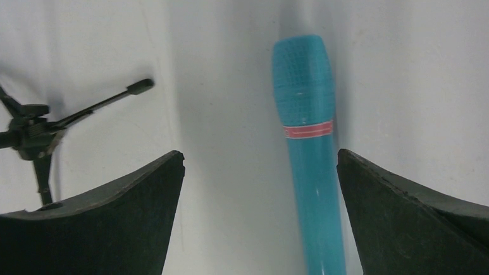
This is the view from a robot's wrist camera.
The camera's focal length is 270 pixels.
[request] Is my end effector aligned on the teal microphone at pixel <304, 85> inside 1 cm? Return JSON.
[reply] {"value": false}
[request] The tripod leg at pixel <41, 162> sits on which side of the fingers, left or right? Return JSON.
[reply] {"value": "left"}
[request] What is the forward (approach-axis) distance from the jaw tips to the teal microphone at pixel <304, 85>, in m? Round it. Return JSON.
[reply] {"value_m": 0.06}
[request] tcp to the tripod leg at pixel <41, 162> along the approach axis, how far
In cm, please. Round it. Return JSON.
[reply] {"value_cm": 6}
